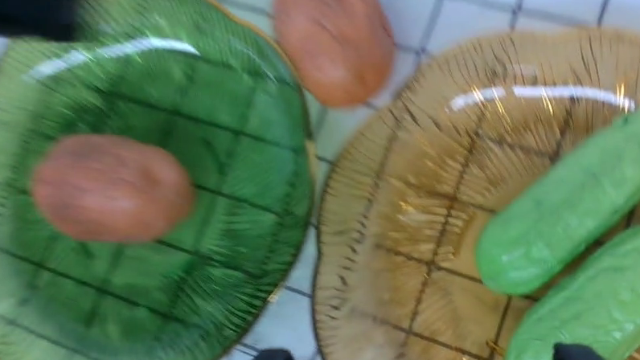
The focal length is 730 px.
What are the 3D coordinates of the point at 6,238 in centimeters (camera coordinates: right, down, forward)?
(-20.1, 3.8, 49.6)

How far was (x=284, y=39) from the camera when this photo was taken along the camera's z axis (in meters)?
0.414

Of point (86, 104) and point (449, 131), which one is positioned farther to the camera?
point (86, 104)

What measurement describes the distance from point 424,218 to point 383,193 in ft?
0.092

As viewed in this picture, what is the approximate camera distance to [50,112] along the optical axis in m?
0.512

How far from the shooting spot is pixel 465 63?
15.54 inches

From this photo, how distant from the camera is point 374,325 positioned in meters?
0.408

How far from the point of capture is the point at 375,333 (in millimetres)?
406

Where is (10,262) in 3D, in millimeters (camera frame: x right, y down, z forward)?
(-197, 53, 490)

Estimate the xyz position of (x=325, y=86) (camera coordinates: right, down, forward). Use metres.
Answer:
(0.003, -0.052, 0.410)

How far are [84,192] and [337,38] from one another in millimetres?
164

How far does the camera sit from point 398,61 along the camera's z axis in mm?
449

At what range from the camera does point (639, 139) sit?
349 millimetres

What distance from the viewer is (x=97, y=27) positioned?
0.489m

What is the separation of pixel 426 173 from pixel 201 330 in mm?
161

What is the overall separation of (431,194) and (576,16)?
0.136 meters

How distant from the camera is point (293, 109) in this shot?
0.436m

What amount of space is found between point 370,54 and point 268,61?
6.8 centimetres

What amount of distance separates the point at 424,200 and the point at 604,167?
0.107m

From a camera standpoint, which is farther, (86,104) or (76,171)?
(86,104)
